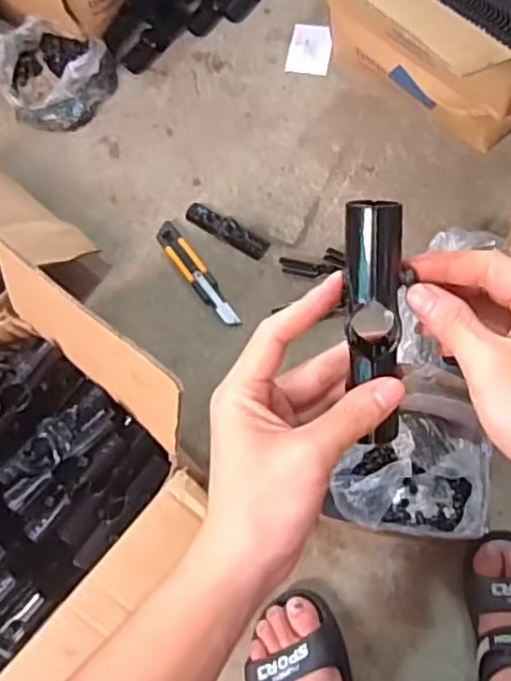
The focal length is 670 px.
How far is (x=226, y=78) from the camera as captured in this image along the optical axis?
105.9 centimetres

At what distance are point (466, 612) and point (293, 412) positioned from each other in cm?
51.5

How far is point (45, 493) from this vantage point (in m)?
0.727

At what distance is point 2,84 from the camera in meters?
1.099

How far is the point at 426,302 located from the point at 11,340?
2.066 feet

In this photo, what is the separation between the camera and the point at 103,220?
0.999m

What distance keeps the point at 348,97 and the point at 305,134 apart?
3.56 inches

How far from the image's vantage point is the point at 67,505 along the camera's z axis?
729 millimetres

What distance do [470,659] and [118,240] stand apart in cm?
70.3

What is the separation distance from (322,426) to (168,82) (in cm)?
87.5

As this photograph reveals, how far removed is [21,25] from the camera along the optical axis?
1.081m

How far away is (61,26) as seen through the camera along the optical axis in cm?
108.4

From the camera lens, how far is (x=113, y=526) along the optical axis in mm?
735

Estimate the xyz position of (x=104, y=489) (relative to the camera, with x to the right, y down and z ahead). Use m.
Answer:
(-0.149, 0.152, 0.737)

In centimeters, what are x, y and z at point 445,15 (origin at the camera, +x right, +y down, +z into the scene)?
(20.8, -35.3, 68.2)

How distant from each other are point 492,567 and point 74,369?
52.1cm

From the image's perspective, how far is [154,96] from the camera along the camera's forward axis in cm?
106.9

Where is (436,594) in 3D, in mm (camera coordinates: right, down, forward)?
(216, 295, 776)
